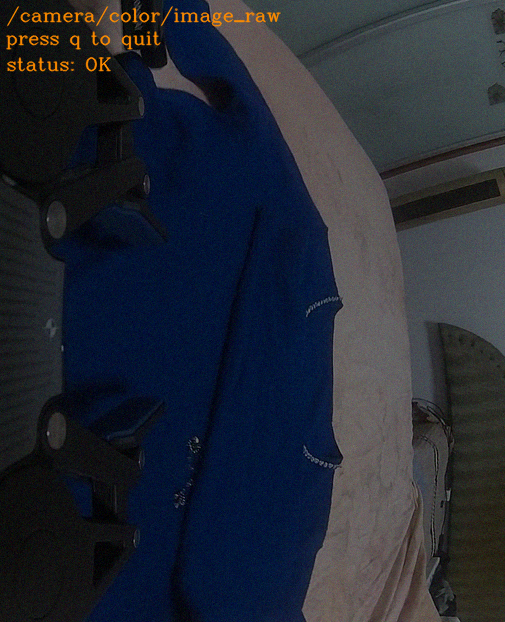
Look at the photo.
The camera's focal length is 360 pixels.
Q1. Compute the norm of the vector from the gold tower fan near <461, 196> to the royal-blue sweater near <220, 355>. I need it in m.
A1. 1.257 m.

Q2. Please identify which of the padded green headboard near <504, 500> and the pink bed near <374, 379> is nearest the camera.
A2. The pink bed.

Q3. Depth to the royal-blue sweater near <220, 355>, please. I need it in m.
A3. 0.243 m.

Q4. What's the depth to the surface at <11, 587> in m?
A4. 0.035 m.

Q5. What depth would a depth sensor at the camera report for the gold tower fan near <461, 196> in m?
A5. 1.110 m.

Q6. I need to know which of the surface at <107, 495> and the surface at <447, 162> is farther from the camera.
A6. The surface at <447, 162>.

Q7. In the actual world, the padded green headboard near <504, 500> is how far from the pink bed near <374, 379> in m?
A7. 1.168 m.

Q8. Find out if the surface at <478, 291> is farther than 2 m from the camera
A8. No.

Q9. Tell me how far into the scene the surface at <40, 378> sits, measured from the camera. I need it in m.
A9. 0.052 m.

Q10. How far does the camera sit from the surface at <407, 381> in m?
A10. 0.640 m.

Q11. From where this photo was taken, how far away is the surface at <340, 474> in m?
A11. 0.361 m.

